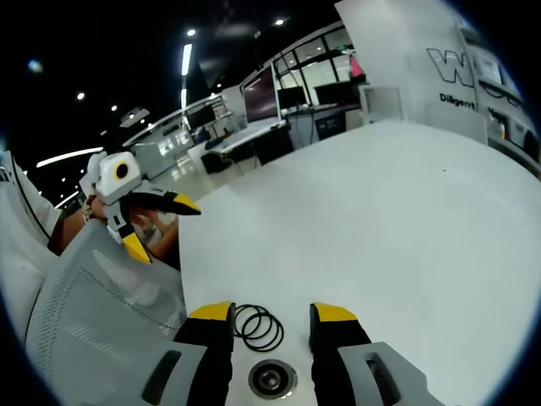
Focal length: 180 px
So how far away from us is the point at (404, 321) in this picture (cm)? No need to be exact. 12 cm.
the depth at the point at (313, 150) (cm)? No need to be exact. 59 cm.
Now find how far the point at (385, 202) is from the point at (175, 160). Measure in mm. 5391 mm.
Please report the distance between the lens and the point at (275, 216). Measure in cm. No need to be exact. 33 cm.
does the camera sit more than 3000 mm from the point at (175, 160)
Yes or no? Yes.
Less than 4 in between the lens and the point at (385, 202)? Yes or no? No.
